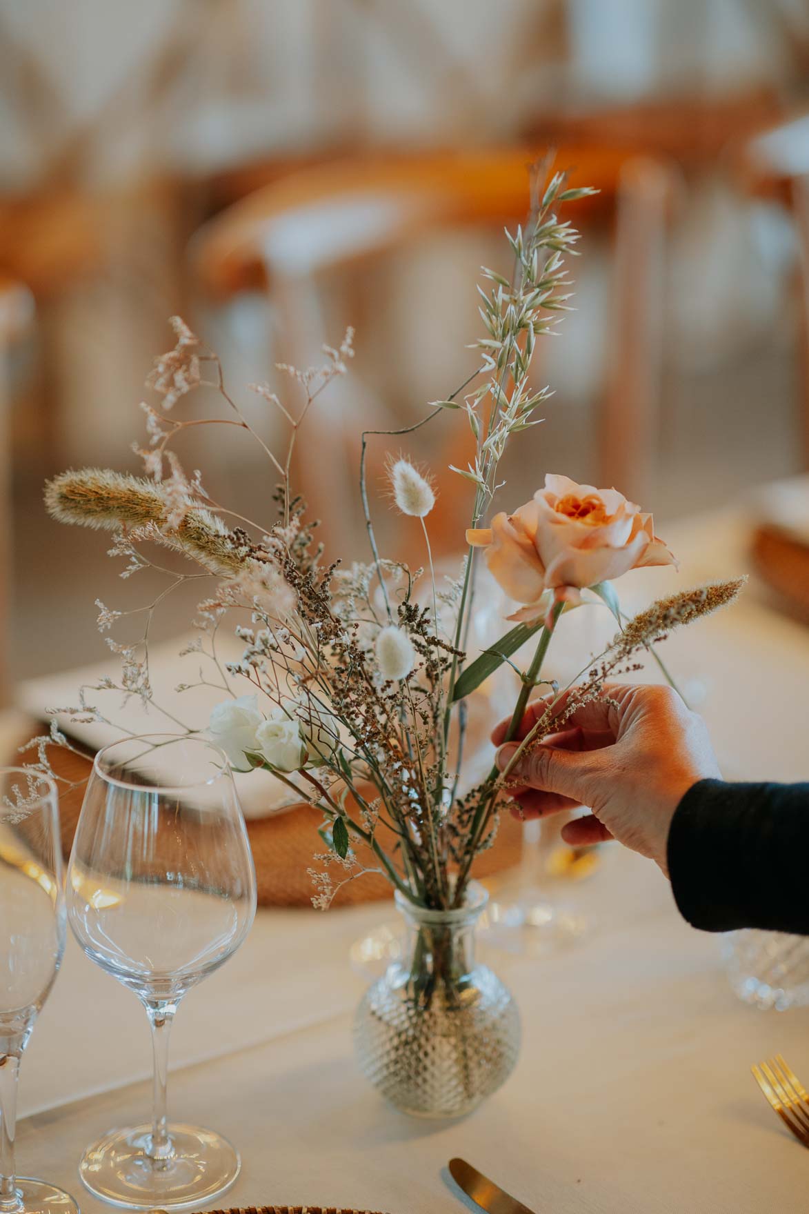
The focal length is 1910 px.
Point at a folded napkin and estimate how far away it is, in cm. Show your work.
Location: (151, 718)
Opposite edges: (32, 679), (299, 798)
Apparent span = √((299 − 32)² + (798 − 679)²) = 292 px
Physical span ≈ 19.7 cm
Depth = focal length × physical span ÷ apparent span = 1910 × 19.7 ÷ 292 = 128.9 cm
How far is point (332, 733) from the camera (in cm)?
92.7
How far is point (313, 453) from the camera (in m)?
1.826
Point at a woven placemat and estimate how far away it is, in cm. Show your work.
Location: (287, 845)
Opposite edges: (61, 805), (509, 867)
Apparent span = √((509 − 61)² + (867 − 805)²) = 452 px
Physical span ≈ 28.5 cm
Depth = focal length × physical span ÷ apparent span = 1910 × 28.5 ÷ 452 = 120.4 cm
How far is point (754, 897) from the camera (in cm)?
89.5
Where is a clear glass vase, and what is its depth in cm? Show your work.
Location: (438, 1019)
Opposite edges: (432, 1116), (473, 883)
Apparent span = √((473 − 432)² + (1116 − 883)²) = 237 px
Physical span ≈ 12.2 cm
Depth = focal length × physical span ÷ apparent span = 1910 × 12.2 ÷ 237 = 98.3 cm
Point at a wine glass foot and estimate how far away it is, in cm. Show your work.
Location: (532, 926)
Opposite edges: (483, 926), (588, 928)
Apparent span = √((588 − 483)² + (928 − 926)²) = 105 px
Physical span ≈ 6.5 cm
Depth = focal length × physical span ÷ apparent span = 1910 × 6.5 ÷ 105 = 118.2 cm
